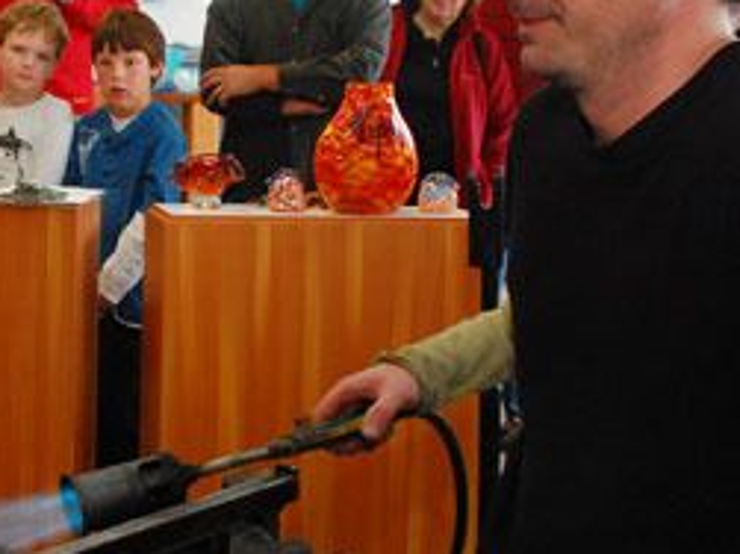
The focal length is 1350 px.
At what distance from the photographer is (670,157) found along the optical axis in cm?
137

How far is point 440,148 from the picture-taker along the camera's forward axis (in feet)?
13.0

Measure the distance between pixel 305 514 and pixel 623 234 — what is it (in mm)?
1758

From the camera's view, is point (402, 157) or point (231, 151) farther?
point (231, 151)

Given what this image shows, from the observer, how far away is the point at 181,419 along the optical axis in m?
2.90

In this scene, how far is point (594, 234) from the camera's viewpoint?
4.76ft

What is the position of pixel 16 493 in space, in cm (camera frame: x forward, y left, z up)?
(296, 79, -49)

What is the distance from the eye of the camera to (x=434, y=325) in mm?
3031

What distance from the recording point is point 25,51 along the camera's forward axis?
354 cm

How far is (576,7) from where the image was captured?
4.58ft

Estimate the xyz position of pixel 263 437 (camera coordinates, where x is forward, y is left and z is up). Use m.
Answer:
(2.93, 0.23, -0.35)

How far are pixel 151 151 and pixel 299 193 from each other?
25.9 inches

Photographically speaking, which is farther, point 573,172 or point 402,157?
point 402,157

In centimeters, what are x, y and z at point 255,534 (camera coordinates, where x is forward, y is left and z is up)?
(244, 21, -47)

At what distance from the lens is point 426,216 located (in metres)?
3.01

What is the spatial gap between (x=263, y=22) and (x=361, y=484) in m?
1.38

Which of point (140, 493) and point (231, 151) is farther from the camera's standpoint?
point (231, 151)

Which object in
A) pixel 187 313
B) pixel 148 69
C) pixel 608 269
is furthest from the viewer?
pixel 148 69

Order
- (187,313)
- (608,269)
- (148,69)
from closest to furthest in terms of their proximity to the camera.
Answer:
1. (608,269)
2. (187,313)
3. (148,69)

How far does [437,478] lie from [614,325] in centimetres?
175

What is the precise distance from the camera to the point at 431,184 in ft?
10.1

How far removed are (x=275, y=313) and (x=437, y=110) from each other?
123 cm

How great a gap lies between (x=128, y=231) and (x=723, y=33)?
2123mm
